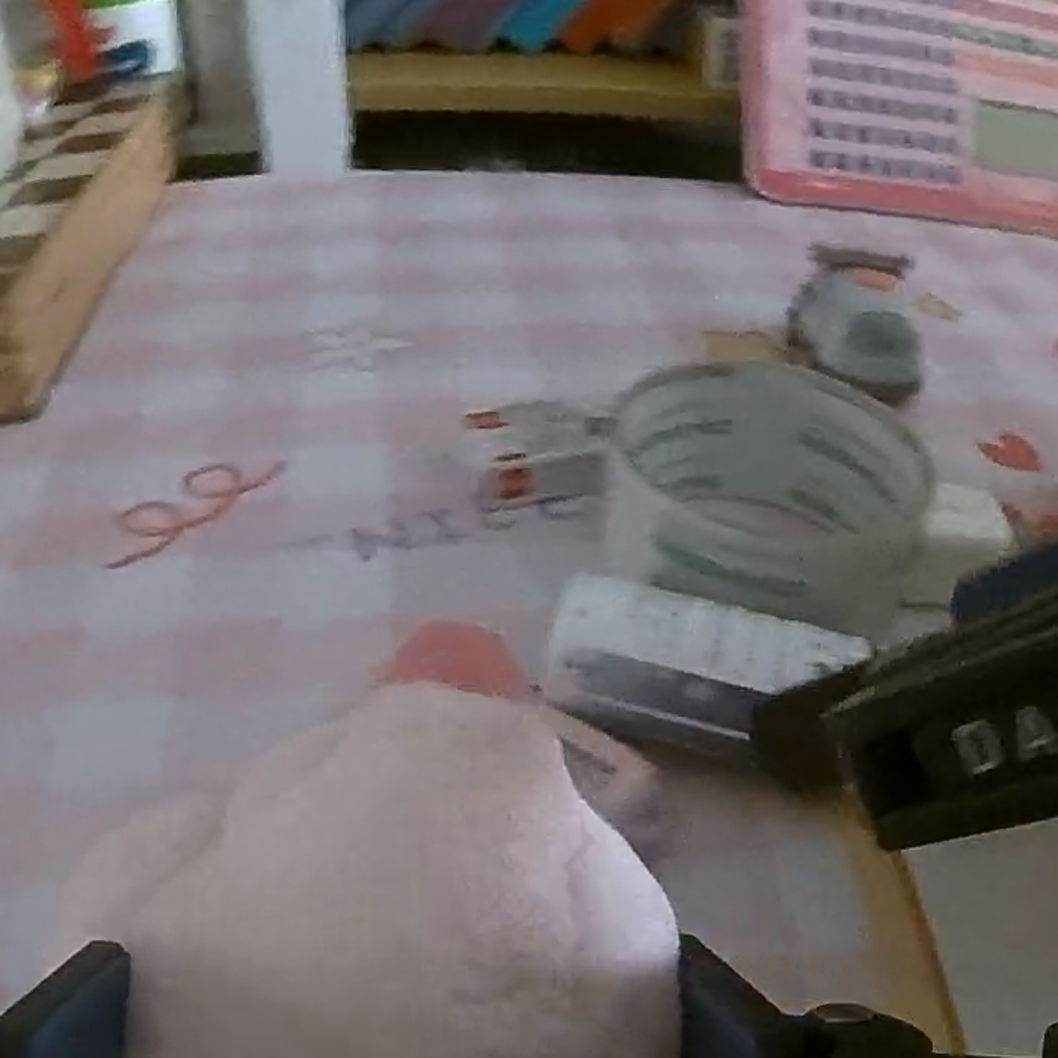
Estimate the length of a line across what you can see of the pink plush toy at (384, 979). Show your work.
Physical span ~ 6.5 cm
Endpoints: (130, 1000), (677, 955)
Span in the image = sqrt((677 - 130)**2 + (1000 - 955)**2) = 549 px
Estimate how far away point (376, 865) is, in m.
0.123
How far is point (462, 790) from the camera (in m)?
0.128
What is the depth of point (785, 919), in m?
0.219
